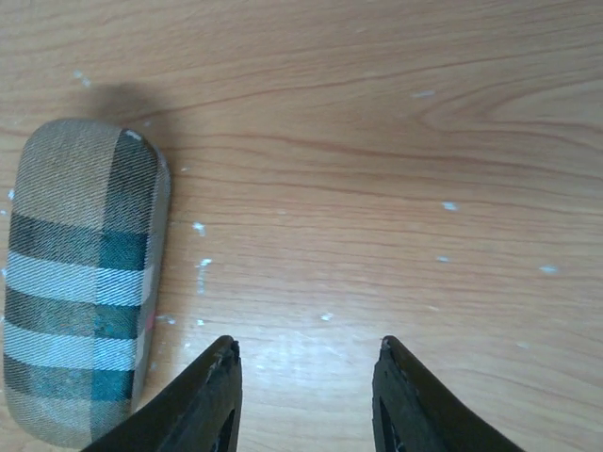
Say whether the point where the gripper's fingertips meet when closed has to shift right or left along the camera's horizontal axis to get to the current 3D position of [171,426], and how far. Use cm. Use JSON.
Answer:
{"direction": "left", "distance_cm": 2.1}

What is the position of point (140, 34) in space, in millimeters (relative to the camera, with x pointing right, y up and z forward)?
(-75, 89, 172)

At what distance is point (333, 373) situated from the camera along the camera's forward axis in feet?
0.581

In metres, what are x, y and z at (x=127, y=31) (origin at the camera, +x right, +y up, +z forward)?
(-0.082, 0.091, 0.173)

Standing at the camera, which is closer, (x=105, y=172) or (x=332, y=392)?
(x=105, y=172)

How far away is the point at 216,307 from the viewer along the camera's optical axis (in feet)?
0.604

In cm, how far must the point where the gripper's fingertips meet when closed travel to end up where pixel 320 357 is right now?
8.8

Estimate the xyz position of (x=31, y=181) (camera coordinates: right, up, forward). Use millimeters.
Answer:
(-110, 17, 148)

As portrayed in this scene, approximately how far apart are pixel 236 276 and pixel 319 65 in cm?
10.4

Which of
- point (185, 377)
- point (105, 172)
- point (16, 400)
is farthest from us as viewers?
point (16, 400)

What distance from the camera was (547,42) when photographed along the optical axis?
140mm

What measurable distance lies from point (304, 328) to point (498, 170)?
0.110m

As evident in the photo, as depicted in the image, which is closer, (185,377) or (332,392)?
(185,377)

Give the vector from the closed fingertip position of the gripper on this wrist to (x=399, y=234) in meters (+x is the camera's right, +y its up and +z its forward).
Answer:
(0.042, 0.028, 0.066)

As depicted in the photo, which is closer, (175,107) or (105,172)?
(105,172)

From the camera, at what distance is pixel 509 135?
5.81 inches

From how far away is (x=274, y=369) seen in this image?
183 millimetres

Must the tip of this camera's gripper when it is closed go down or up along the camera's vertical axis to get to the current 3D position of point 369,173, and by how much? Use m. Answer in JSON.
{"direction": "up", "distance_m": 0.055}

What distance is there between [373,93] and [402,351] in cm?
11.2

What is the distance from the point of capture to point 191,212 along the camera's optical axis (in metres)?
0.179

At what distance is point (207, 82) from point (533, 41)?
13.6cm

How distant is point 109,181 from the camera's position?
0.486 ft

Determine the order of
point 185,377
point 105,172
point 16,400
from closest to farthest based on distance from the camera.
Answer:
point 185,377 < point 105,172 < point 16,400

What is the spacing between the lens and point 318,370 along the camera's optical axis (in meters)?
0.178

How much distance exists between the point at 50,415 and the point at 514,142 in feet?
0.775

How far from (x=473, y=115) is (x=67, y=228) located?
17.1 cm

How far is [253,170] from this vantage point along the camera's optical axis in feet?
0.559
